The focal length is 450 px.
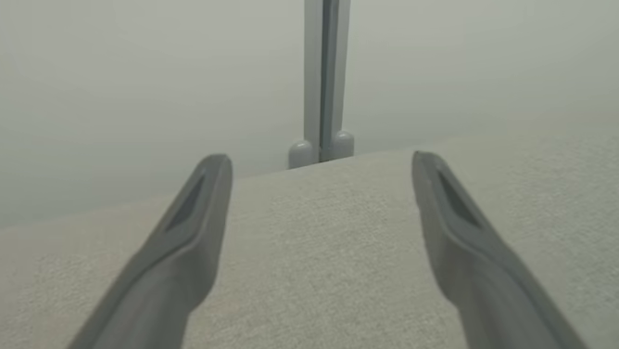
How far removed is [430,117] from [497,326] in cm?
76.0

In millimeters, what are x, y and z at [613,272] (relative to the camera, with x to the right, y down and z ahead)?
(191, 62, 282)

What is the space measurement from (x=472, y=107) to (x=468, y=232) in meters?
0.80

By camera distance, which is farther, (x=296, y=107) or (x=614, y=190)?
(x=296, y=107)

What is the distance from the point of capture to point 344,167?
419 mm

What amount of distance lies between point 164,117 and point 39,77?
150mm

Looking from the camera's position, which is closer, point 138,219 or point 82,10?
point 138,219

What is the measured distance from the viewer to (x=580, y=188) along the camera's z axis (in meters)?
0.37

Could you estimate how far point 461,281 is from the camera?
83mm

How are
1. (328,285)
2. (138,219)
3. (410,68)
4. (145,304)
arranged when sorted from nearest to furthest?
(145,304)
(328,285)
(138,219)
(410,68)

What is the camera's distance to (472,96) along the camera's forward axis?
0.81m

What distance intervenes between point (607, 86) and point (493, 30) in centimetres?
37.8

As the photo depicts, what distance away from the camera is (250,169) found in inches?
27.78

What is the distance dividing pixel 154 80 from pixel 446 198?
552 millimetres

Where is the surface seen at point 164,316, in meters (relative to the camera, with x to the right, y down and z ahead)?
(-0.022, 0.021, 0.072)

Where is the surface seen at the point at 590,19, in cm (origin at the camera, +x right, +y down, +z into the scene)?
(53.3, -29.3, 81.2)

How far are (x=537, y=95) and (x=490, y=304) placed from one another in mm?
912

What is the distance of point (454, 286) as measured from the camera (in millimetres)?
85

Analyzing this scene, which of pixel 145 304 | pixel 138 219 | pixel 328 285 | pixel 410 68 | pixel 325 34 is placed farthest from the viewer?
pixel 410 68

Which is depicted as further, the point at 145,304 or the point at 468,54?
the point at 468,54

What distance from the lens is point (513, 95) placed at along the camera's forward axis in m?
0.84

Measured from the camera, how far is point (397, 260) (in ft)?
0.97

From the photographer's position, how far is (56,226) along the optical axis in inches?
13.71
